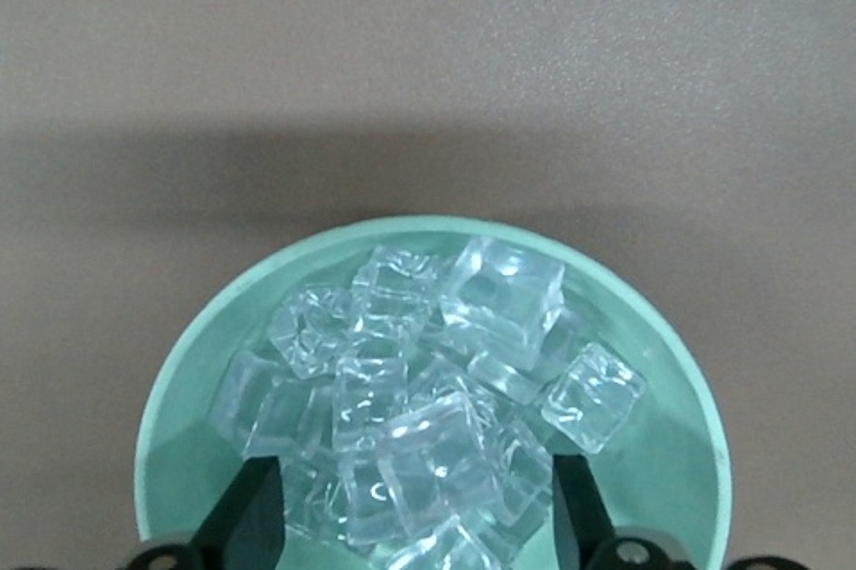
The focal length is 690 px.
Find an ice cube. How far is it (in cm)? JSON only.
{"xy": [308, 326], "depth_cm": 17.8}
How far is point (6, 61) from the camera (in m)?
0.193
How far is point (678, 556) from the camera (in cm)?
14.0
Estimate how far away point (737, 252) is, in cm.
19.8
